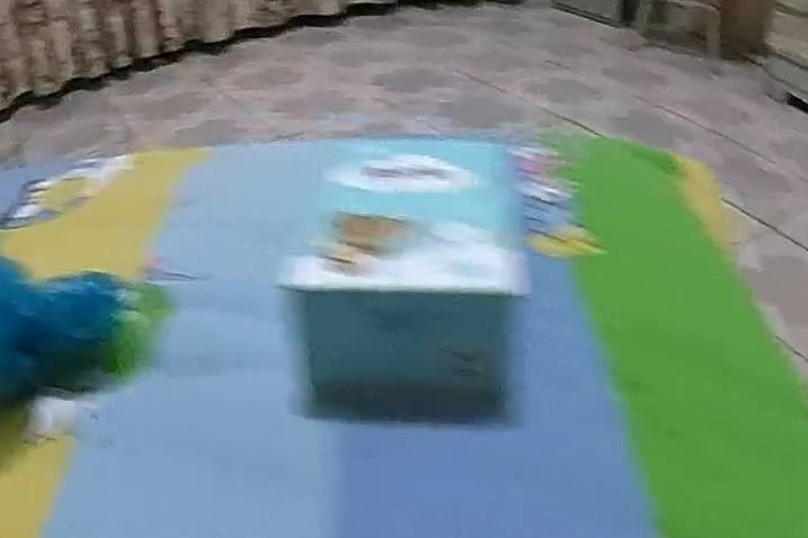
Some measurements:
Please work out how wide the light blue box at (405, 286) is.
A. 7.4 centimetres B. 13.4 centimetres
A
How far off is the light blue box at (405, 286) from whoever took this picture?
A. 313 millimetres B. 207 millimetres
B
